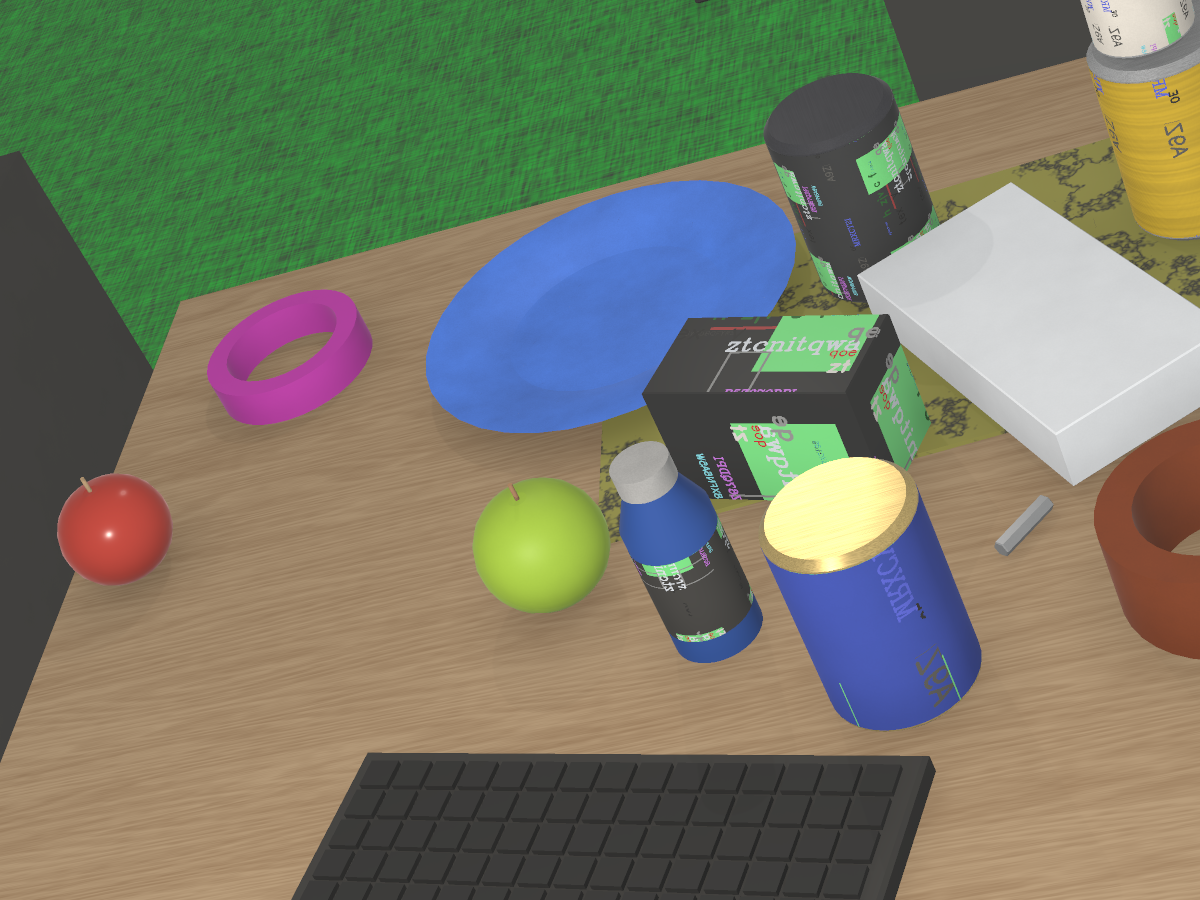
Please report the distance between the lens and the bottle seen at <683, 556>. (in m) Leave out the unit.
1.19
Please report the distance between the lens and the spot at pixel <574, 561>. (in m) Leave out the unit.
1.27
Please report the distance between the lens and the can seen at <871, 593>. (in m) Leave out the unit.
1.10
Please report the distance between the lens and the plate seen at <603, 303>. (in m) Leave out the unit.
1.51
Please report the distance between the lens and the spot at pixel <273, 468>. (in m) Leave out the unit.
1.52
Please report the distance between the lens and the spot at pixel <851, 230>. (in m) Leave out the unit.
1.38
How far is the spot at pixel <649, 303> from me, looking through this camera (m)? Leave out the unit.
1.49
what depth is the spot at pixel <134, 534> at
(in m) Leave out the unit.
1.44
